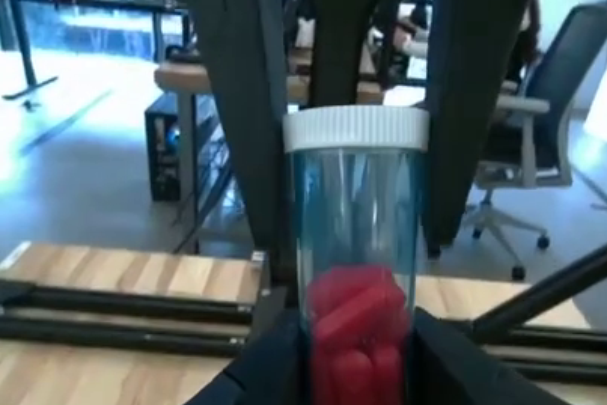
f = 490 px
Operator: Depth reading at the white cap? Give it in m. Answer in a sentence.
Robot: It's roughly 0.079 m from the lens.
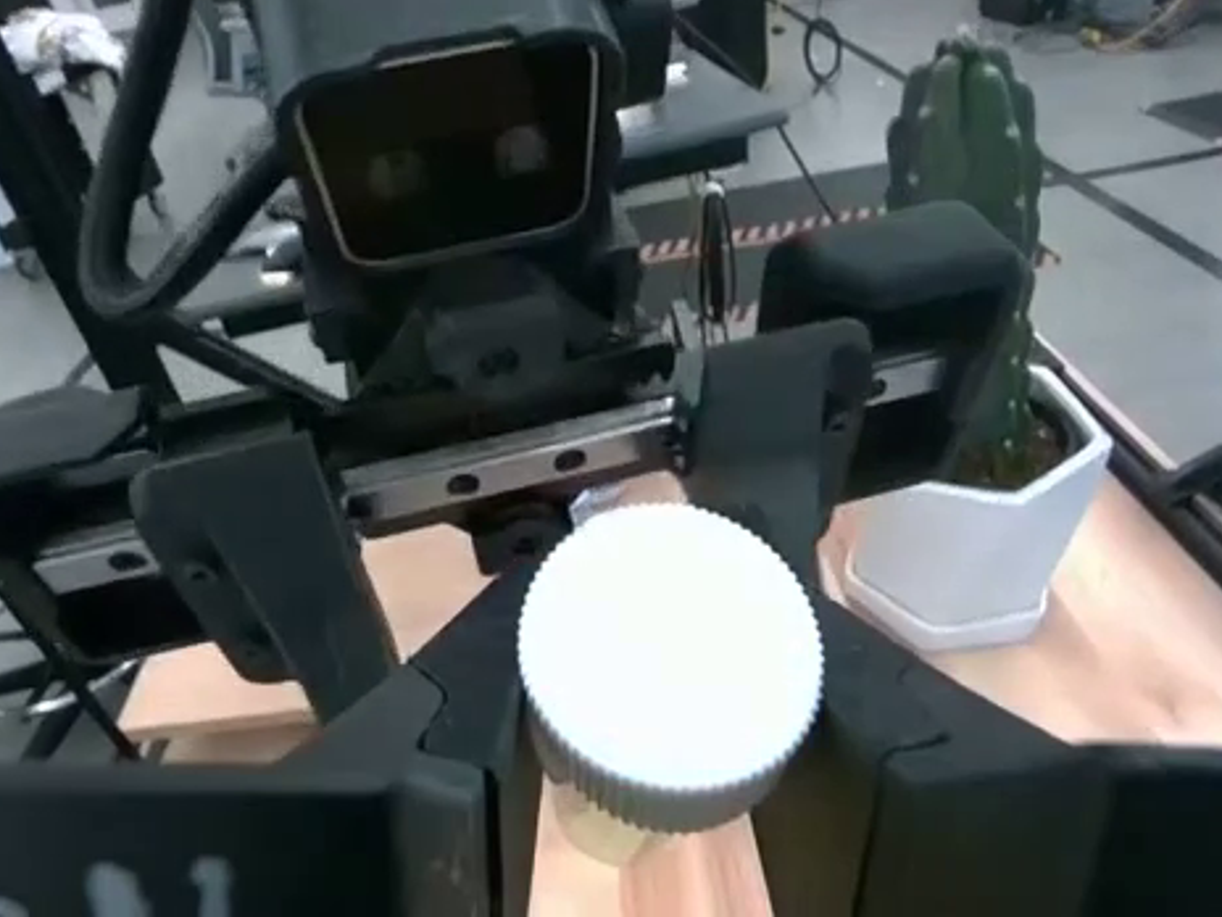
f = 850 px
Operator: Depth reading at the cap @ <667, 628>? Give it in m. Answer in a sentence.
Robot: It's roughly 0.071 m from the lens.
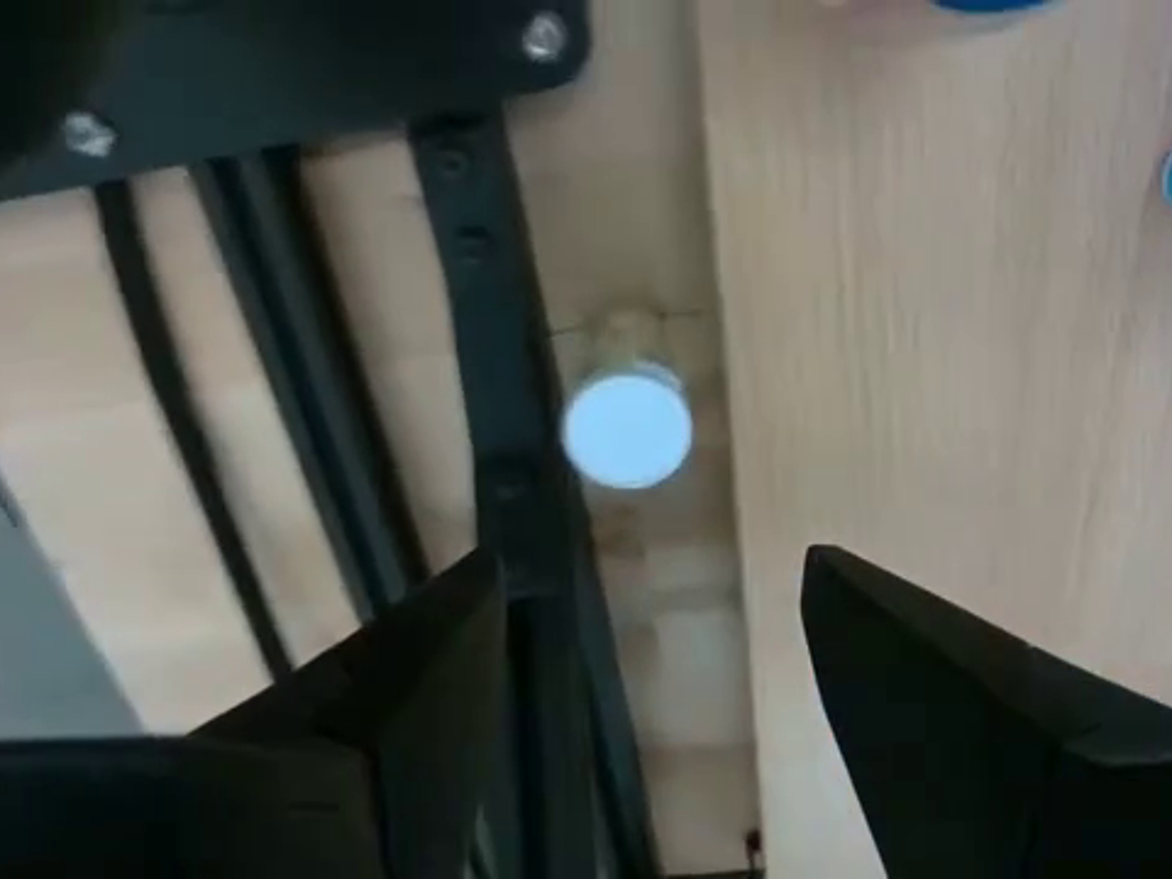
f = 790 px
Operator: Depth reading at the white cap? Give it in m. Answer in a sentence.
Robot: It's roughly 0.161 m from the lens.
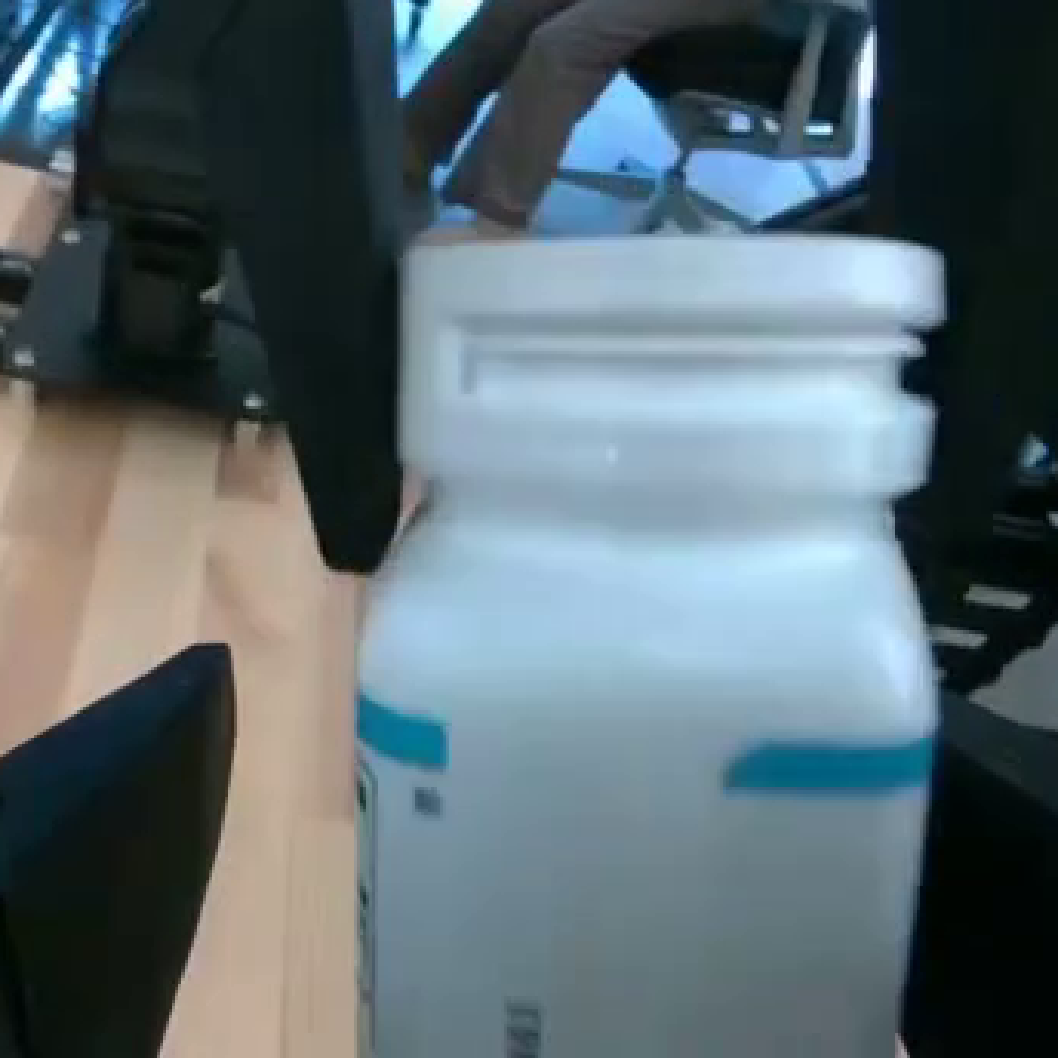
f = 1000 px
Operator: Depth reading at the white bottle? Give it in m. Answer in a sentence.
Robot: It's roughly 0.066 m from the lens.
